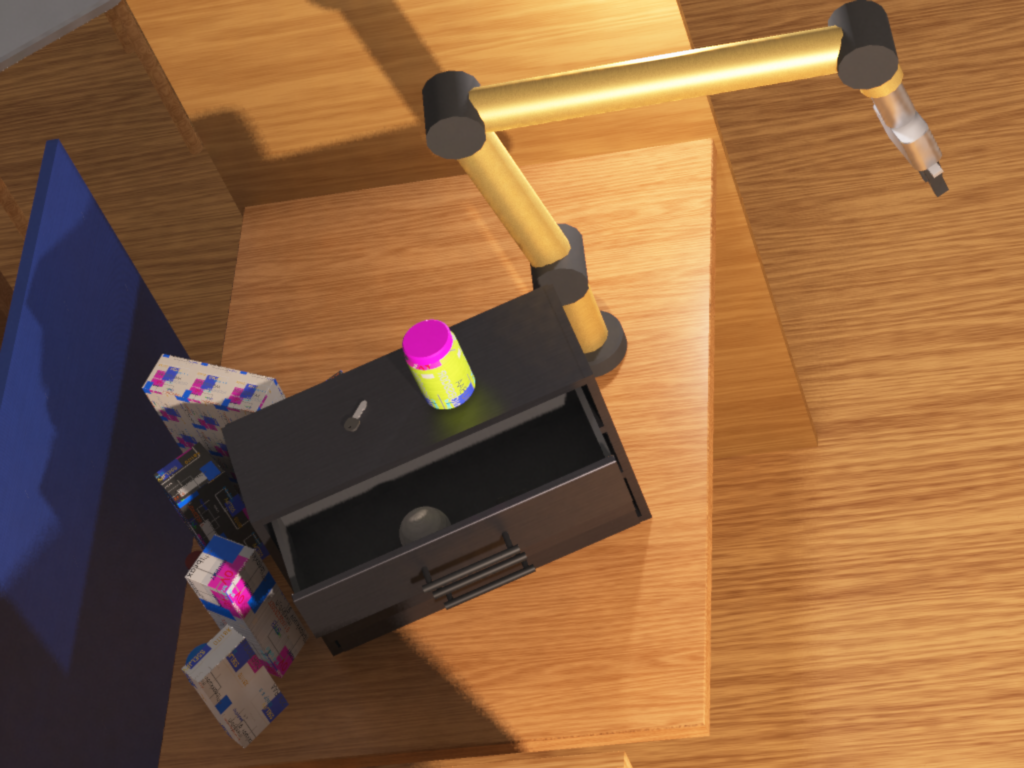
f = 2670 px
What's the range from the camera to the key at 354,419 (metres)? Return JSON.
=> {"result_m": 3.40}
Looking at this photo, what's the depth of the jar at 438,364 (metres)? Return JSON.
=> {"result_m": 3.30}
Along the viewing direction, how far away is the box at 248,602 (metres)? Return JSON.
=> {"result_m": 3.48}
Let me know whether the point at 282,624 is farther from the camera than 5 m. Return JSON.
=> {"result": false}
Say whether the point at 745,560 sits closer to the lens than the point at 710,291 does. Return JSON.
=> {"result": false}
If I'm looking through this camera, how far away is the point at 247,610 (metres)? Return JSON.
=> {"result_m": 3.48}
